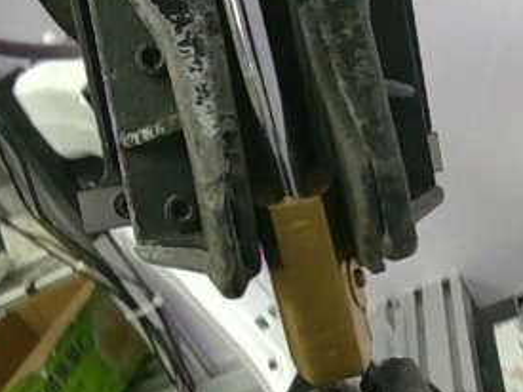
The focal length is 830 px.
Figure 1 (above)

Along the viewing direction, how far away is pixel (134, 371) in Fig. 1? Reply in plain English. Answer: The camera is 37.2 in from pixel (134, 371) in Fig. 1.
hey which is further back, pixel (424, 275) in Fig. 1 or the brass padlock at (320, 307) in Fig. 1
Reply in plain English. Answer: That would be pixel (424, 275) in Fig. 1.
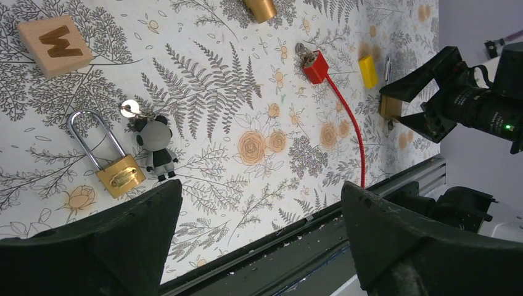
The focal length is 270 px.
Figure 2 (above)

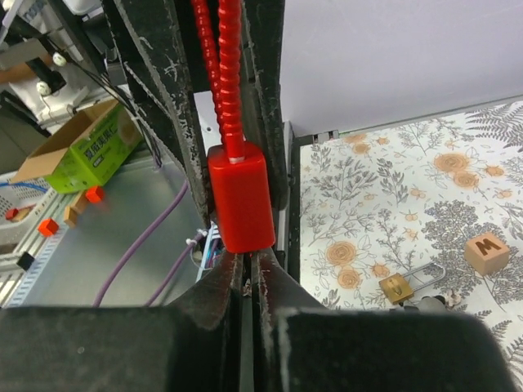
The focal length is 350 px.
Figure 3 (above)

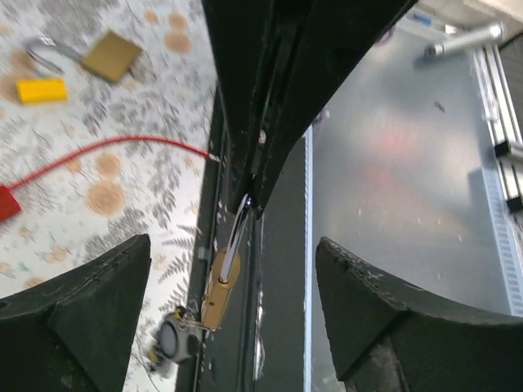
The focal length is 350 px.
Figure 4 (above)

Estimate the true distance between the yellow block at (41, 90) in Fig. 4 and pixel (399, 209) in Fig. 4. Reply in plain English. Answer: I'd say 20.0 in.
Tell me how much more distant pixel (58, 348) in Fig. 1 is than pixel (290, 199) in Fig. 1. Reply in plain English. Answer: About 28.6 in.
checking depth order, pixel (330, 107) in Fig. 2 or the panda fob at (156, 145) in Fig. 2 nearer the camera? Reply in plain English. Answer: The panda fob at (156, 145) in Fig. 2, by the look of it.
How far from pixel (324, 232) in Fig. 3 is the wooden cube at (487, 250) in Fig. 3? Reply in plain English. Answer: Straight line: 7.6 in.
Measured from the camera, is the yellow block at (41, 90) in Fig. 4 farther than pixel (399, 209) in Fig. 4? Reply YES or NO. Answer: NO
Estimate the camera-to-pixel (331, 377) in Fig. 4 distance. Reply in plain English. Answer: The depth is 16.1 in.
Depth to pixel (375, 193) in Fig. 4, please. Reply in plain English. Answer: Roughly 21.0 in from the viewpoint.
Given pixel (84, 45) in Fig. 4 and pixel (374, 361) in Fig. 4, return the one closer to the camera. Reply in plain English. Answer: Pixel (374, 361) in Fig. 4 is nearer the lens.
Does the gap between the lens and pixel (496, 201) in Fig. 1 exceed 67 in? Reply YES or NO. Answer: NO
